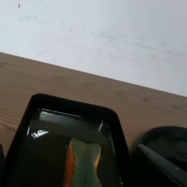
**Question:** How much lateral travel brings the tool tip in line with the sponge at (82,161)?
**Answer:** 2.2 centimeters right

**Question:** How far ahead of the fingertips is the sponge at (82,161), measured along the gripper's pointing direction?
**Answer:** 11.1 centimeters

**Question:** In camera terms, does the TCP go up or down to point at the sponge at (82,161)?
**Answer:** down

